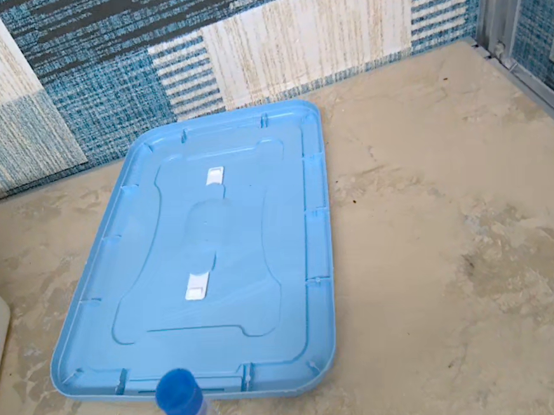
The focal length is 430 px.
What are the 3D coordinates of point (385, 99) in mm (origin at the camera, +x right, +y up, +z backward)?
(123, 117, -515)

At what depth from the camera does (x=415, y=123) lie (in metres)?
0.478

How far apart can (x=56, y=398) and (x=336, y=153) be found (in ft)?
1.147

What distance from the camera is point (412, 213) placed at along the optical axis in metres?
0.400

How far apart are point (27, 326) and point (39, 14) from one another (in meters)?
0.326

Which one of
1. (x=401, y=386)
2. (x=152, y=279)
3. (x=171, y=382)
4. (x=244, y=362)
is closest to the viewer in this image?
(x=171, y=382)

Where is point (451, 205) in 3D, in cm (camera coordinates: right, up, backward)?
(15.2, 0.1, -39.8)

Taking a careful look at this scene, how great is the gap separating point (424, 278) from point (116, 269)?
28.7cm

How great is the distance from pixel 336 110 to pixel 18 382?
16.80 inches

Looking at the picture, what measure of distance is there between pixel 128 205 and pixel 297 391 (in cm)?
28.9

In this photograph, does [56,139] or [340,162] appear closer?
[340,162]

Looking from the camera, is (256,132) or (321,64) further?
(321,64)

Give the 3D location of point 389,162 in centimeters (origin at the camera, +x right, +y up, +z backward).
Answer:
(11.1, 4.2, -44.7)

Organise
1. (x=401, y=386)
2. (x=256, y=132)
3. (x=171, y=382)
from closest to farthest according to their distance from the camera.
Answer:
(x=171, y=382) → (x=401, y=386) → (x=256, y=132)

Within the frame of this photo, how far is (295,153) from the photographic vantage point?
479mm

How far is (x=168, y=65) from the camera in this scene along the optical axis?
0.537 m

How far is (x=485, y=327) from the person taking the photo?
321mm

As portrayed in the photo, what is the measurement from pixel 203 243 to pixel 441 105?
0.292 metres

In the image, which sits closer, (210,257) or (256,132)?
(210,257)

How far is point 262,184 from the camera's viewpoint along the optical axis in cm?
45.7

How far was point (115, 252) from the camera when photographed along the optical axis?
43.7cm

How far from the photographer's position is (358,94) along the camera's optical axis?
1.751 feet

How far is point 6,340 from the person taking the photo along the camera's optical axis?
40.0 cm
